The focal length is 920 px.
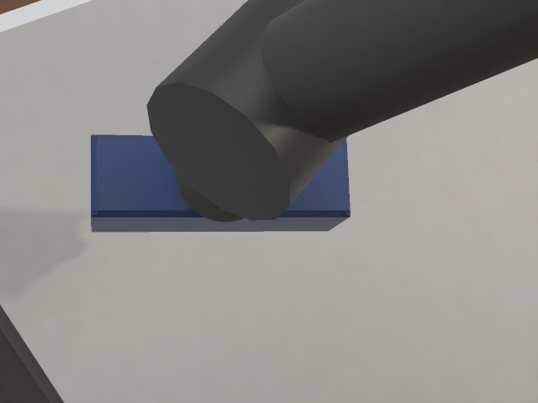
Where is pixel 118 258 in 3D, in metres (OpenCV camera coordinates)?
(-0.110, 0.042, 0.675)

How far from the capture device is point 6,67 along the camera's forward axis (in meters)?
0.549

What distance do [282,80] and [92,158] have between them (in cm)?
18.0

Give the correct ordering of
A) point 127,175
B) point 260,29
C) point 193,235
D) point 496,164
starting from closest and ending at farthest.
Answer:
point 260,29 → point 127,175 → point 193,235 → point 496,164

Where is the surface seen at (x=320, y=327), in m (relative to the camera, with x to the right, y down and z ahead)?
(0.045, 0.109, 0.797)

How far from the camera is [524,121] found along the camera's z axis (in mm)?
709

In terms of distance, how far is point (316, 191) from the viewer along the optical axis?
1.524 ft

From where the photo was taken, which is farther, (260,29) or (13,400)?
(260,29)

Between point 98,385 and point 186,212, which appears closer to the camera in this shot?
point 186,212

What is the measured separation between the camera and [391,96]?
10.97 inches

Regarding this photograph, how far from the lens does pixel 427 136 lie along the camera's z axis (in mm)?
688

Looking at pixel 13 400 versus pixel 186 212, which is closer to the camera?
pixel 13 400

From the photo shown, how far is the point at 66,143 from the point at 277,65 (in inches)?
12.96

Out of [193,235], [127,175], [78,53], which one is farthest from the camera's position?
[193,235]

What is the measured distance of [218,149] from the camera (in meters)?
0.313

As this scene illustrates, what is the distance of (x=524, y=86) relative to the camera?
2.249 ft

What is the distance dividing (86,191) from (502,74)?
1.016 ft

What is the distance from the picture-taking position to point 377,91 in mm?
278

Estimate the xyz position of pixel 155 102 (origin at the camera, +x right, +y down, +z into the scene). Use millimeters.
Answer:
(-39, -34, 317)

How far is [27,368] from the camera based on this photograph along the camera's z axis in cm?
26.0

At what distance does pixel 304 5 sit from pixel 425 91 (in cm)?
5.2

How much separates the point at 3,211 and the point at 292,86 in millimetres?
375

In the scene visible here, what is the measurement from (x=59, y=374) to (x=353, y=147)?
297mm
